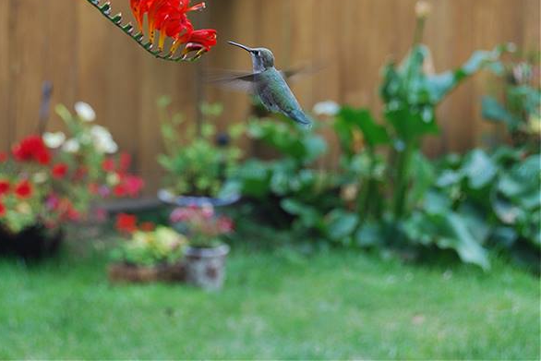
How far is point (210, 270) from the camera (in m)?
4.168
